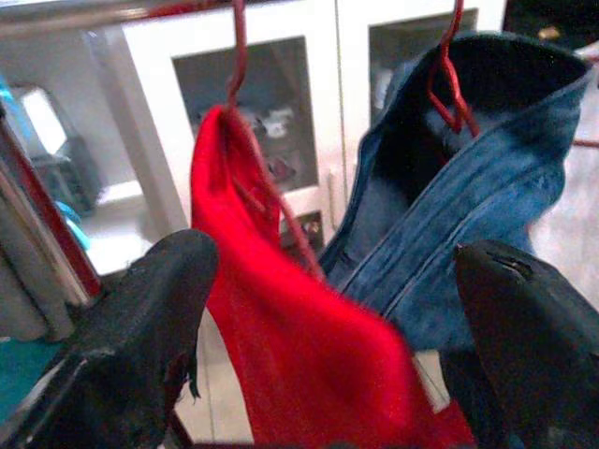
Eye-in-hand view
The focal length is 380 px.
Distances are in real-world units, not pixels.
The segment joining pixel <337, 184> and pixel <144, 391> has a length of 824 mm.
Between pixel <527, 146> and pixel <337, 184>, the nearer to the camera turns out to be pixel <527, 146>.
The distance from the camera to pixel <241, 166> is 233 mm.
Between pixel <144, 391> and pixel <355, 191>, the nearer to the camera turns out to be pixel <144, 391>.
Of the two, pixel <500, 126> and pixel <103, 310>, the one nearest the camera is pixel <103, 310>.
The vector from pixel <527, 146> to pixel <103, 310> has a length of 217 mm.
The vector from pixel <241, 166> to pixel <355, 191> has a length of 102 mm.
